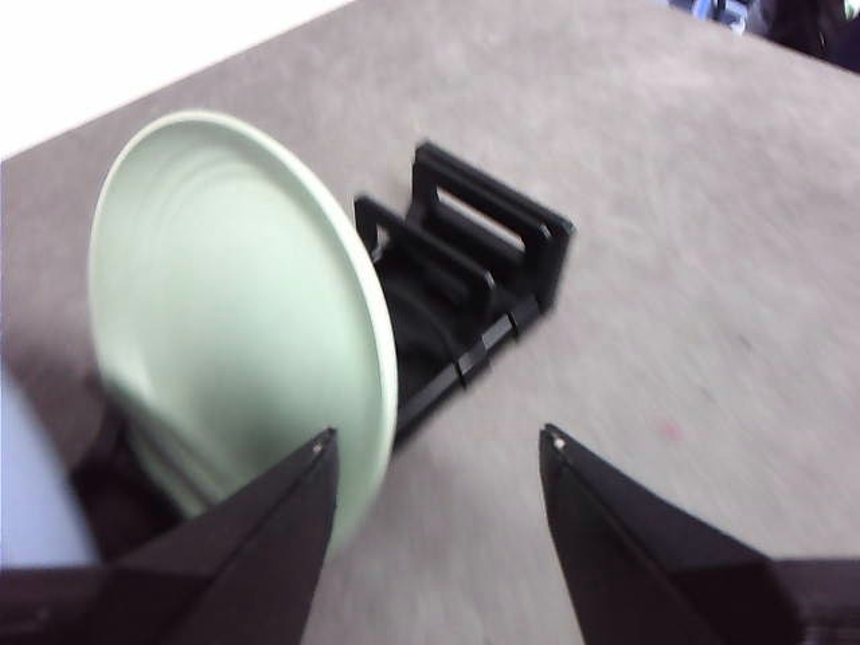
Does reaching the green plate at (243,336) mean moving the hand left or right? Left.
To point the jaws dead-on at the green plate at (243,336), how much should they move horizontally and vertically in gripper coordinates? 0.090 m left; 0.032 m down.
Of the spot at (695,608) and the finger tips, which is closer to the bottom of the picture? The spot at (695,608).
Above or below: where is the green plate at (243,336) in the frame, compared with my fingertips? Above.
